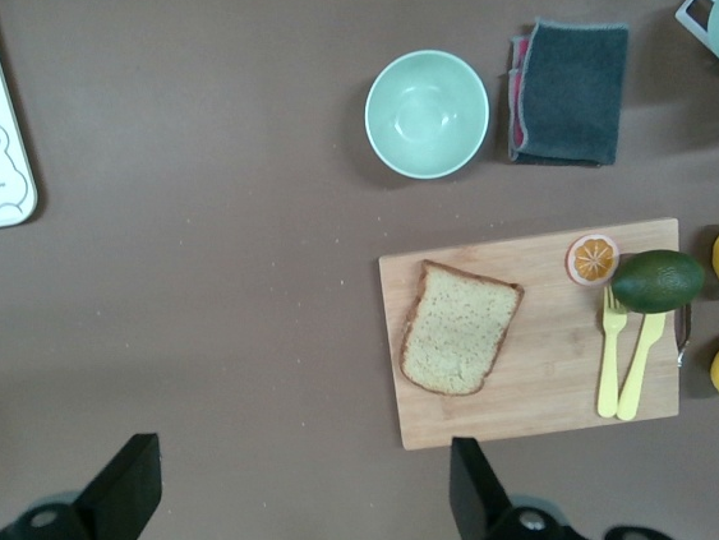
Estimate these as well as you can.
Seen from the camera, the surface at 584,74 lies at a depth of 19.9 inches.
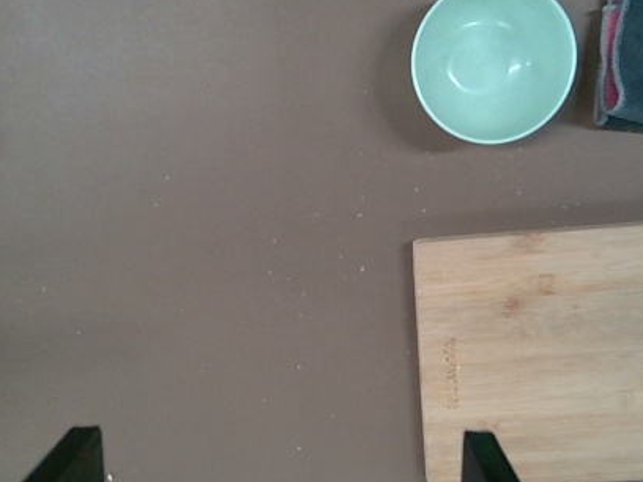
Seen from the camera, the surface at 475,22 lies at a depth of 18.2 inches.
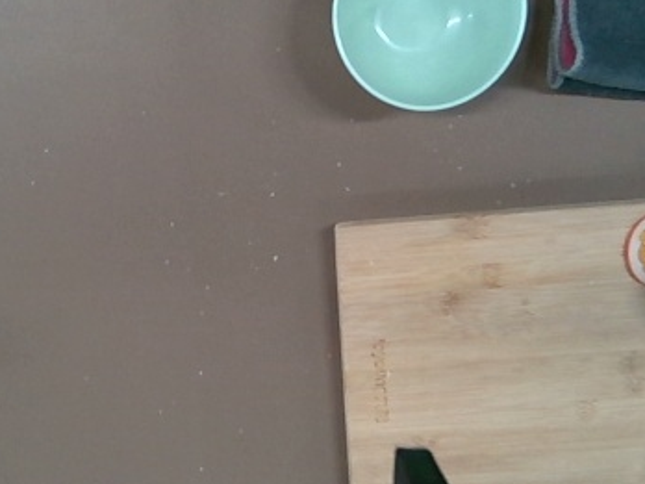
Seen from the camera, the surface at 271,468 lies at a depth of 22.7 inches.
